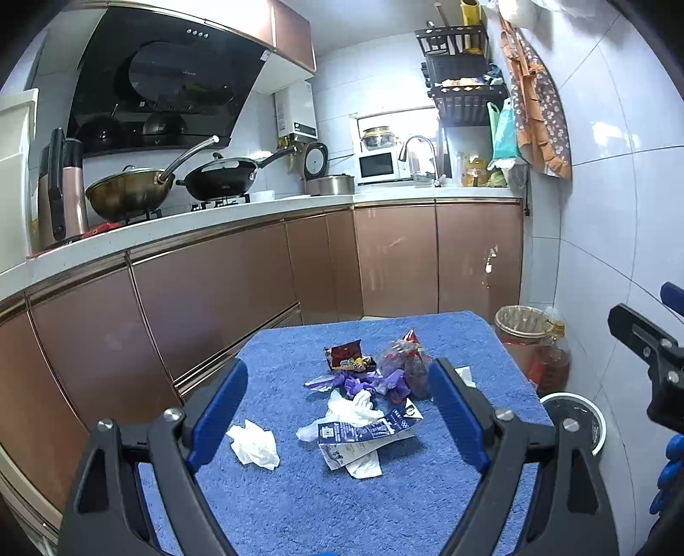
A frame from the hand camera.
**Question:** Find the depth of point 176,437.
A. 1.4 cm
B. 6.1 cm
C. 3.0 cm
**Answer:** B

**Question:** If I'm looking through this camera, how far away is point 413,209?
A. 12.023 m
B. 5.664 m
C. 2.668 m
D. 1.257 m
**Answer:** D

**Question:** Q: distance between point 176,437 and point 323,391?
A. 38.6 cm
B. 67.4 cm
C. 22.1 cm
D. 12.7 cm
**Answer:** A

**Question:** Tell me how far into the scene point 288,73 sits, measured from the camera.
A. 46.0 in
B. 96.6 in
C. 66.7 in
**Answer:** A

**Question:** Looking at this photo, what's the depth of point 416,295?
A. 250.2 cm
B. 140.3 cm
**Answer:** B

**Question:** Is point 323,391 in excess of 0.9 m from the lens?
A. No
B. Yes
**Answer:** A

